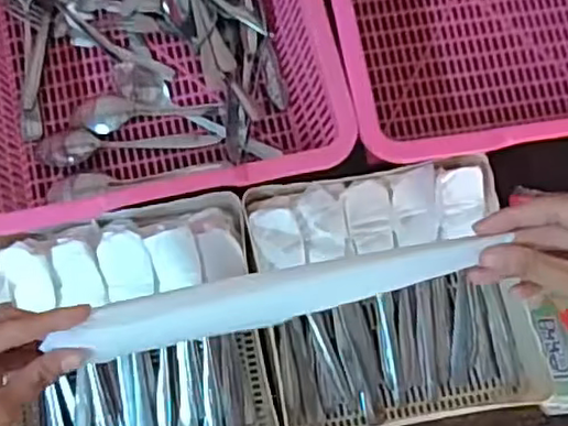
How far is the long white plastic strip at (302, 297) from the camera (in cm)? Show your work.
Edges: (42, 342), (508, 241)
Actual size ~ 26.5 cm
Size in the image = sqrt((508 - 42)**2 + (342 - 241)**2) = 477 px
Focal length ~ 700 px
Distance = focal length * actual size / size in the image = 700 * 26.5 / 477 = 38.9 cm
